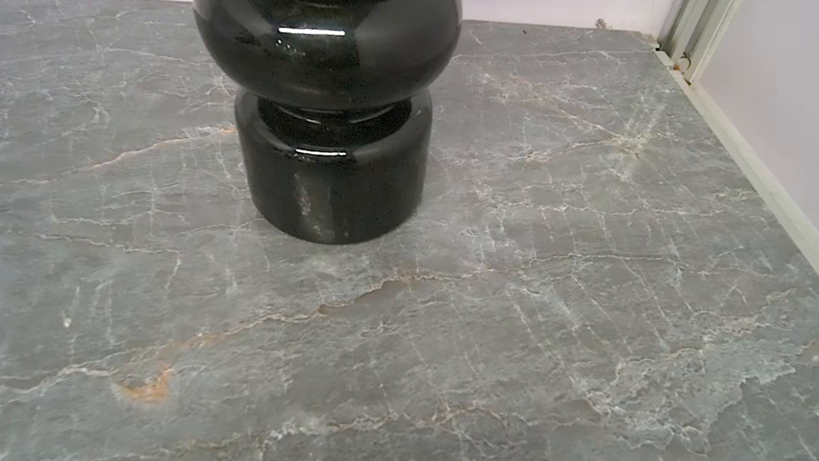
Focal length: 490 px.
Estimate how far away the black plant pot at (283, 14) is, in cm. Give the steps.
Real size ≈ 9.5 cm
Opposite edges: (198, 29), (460, 29)
Apparent size = 460 − 198 = 262 px
Depth = focal length × real size ÷ apparent size = 490 × 9.5 ÷ 262 = 17.8 cm
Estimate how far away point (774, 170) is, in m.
0.321
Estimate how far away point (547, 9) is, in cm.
40.8
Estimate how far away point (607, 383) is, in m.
0.199
